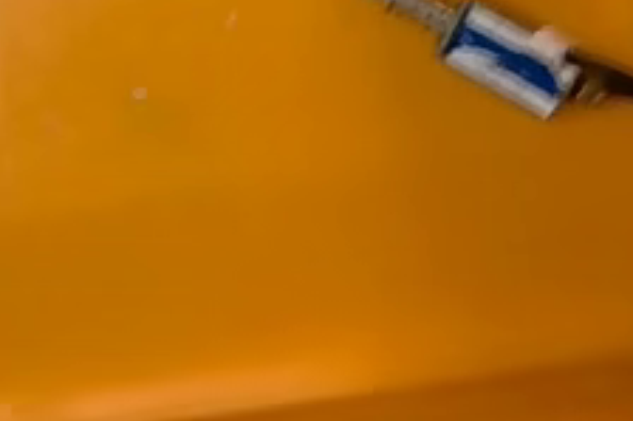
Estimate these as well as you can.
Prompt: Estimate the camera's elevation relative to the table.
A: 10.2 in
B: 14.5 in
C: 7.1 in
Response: A

